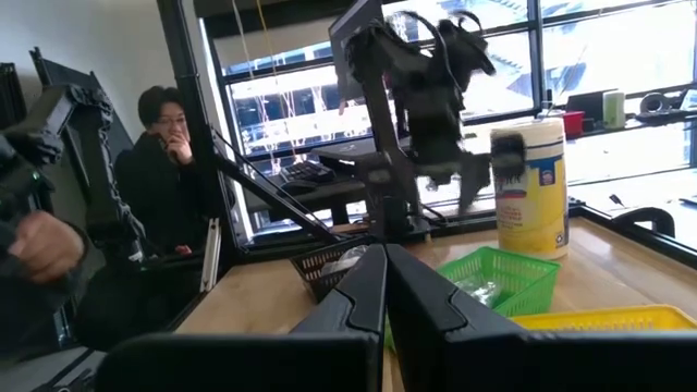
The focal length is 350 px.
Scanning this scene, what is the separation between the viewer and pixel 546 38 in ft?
10.66

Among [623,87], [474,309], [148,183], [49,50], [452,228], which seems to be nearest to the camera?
[474,309]

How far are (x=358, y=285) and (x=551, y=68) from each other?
153.70 inches

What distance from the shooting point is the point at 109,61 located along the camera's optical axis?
9.696 ft

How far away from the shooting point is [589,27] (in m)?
3.19

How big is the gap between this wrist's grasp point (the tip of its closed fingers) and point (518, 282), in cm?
39.6

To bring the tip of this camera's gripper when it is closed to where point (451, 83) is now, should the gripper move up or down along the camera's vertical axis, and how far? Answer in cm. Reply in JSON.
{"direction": "up", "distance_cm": 14.9}

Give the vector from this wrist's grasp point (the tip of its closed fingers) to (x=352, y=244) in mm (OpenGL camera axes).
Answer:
(-16, -66, -509)

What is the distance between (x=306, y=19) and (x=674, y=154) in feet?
11.66

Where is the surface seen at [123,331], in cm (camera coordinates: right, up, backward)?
(-81.3, -47.5, -122.5)

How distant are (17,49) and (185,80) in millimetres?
2494

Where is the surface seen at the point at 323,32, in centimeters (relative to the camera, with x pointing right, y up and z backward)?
(-29.9, 154.7, -332.5)

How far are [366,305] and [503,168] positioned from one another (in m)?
0.53

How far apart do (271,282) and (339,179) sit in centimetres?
55.0

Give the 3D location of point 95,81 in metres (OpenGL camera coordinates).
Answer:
(-2.090, 0.921, -2.802)

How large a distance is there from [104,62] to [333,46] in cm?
251.5

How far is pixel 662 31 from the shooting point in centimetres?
312.6

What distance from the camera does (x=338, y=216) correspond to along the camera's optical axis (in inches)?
42.50

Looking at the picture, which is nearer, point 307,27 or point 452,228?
point 452,228

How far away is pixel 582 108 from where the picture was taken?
221.7cm

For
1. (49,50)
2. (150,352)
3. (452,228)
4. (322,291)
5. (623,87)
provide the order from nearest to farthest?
(150,352) < (322,291) < (452,228) < (49,50) < (623,87)

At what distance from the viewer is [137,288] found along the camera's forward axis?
800 mm

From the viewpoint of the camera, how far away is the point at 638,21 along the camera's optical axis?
123.31 inches

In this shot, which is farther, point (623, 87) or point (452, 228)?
point (623, 87)

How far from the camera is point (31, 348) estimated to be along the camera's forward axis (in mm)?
2133

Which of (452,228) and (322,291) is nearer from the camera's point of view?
(322,291)

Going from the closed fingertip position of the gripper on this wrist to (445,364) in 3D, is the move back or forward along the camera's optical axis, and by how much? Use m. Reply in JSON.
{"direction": "back", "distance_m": 0.053}
